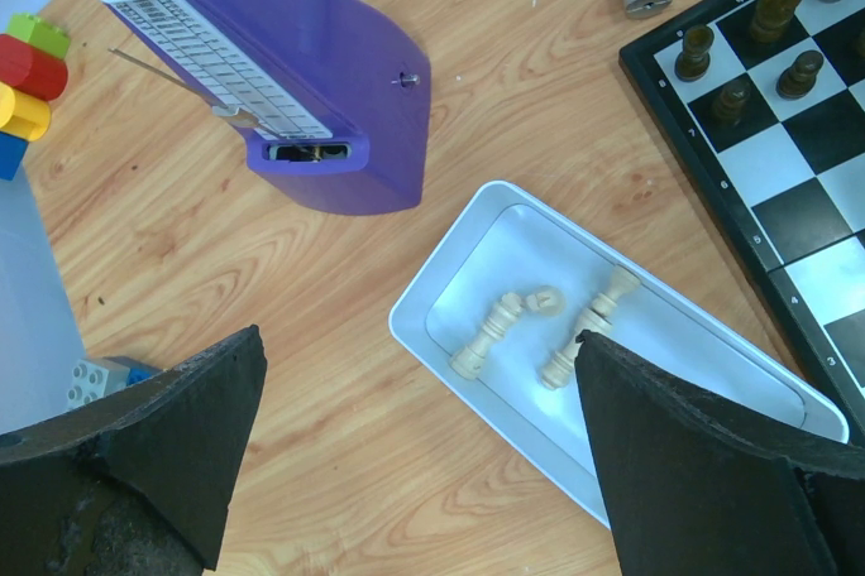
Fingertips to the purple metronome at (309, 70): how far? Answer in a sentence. The purple metronome at (309, 70) lies roughly 15.6cm from the fingertips.
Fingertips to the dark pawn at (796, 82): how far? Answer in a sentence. The dark pawn at (796, 82) lies roughly 23.4cm from the fingertips.
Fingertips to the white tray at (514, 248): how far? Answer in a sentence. The white tray at (514, 248) lies roughly 18.4cm from the fingertips.
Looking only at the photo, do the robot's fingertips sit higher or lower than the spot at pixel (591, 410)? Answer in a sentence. The robot's fingertips are higher in the photo.
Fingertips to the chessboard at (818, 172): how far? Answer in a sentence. The chessboard at (818, 172) lies roughly 23.1cm from the fingertips.
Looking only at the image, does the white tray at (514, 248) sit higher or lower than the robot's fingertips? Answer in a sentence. The white tray at (514, 248) is higher in the image.
